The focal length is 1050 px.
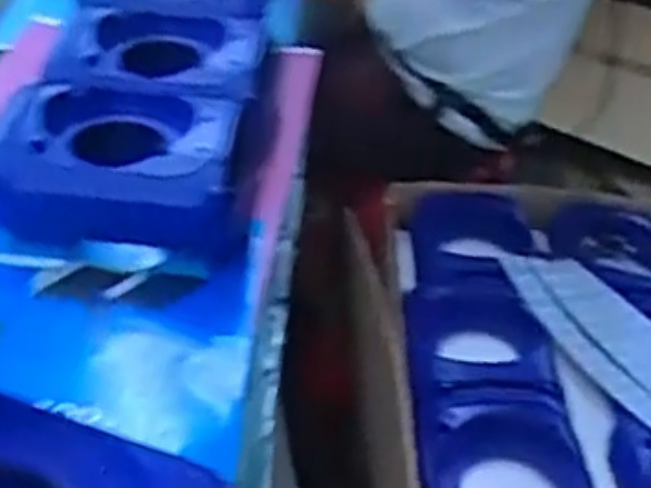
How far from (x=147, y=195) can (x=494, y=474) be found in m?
0.474

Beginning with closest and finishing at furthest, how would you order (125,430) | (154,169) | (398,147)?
(125,430)
(154,169)
(398,147)

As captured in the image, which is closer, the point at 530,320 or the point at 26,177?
the point at 26,177

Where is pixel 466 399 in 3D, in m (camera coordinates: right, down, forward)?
(0.147, 0.163, 1.129)

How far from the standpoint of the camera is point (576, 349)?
1.232 meters

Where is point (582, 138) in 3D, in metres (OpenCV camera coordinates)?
(0.507, -0.210, 2.186)

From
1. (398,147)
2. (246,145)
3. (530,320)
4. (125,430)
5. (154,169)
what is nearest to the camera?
(125,430)

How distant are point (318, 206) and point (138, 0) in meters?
0.405

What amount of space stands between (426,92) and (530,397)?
494 millimetres

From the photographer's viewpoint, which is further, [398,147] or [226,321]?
[398,147]

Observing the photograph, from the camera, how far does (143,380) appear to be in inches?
31.95

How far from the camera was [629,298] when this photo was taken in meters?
1.284

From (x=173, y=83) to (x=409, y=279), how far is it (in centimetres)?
46.8

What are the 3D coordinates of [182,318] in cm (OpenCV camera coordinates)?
(-12.2, 6.3, 88.8)

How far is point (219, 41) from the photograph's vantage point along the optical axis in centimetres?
105.1

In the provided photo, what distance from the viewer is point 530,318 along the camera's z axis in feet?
4.172

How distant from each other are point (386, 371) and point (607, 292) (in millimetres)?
275

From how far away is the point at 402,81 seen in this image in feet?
4.669

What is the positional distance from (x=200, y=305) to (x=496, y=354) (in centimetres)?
48.4

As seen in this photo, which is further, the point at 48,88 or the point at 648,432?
the point at 648,432

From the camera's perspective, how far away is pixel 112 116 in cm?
96.3

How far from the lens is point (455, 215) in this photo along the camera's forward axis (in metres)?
1.450

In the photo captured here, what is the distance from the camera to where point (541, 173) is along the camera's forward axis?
196.3 centimetres
